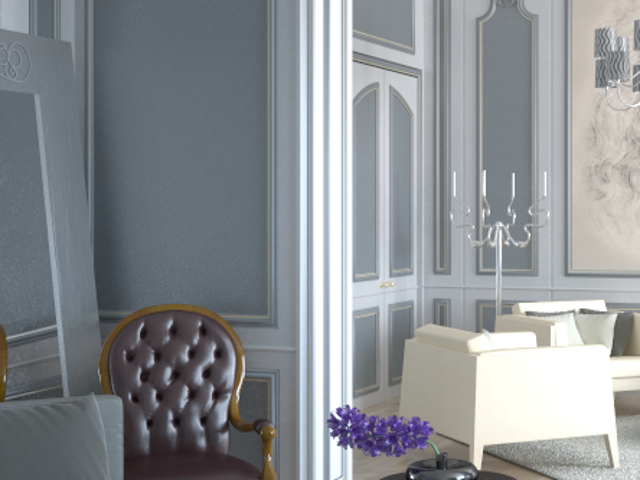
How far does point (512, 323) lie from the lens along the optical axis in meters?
7.19

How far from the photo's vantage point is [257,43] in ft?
15.4

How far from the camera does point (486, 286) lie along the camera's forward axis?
8.14m

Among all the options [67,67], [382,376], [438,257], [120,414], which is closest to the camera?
[120,414]

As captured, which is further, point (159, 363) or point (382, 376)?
point (382, 376)

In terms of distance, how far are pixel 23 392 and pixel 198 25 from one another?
57.1 inches

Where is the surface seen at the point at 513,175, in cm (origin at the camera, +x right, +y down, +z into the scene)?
(119, -40, 781)

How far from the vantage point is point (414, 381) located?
6.01m

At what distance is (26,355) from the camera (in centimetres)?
454

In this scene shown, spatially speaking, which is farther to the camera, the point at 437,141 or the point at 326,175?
the point at 437,141

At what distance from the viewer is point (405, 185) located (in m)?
8.07

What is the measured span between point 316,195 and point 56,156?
96 cm

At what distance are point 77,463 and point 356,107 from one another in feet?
14.5

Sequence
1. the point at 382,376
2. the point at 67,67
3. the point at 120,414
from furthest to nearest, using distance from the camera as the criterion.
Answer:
the point at 382,376 > the point at 67,67 > the point at 120,414

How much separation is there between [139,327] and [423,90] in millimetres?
4154

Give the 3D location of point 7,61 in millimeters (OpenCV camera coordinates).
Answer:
(-1071, -621, 4582)

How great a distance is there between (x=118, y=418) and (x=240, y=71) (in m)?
1.69

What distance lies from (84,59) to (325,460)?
70.0 inches

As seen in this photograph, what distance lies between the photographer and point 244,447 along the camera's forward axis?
15.6ft

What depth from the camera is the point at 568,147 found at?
7.87m

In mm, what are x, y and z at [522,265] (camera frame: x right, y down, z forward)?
(1282, 166, 8030)

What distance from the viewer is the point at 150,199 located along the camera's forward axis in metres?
4.90
